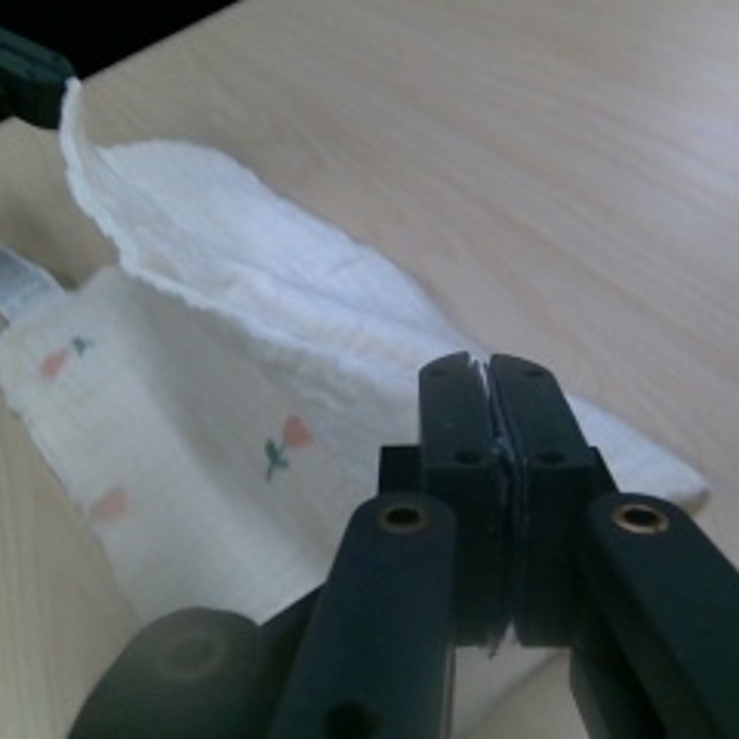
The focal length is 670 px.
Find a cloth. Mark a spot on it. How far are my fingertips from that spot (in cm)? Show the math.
Where the fingertips would meet: pixel (473, 407), depth ≈ 11.2 cm
Cloth: pixel (210, 380), depth ≈ 26.7 cm
Ahead = object depth - fingertip depth = 26.7 - 11.2 = 15.5 cm
Right of the fingertips ≈ -9.3 cm
Down from the fingertips ≈ -0.2 cm
Straight-line distance = sqrt(ahead^2 + right^2 + down^2) = sqrt(15.5^2 + (-9.3)^2 + (-0.2)^2) = 18.1 cm
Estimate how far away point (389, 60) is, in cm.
41.9
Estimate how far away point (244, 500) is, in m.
0.23
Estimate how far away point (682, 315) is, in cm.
23.6
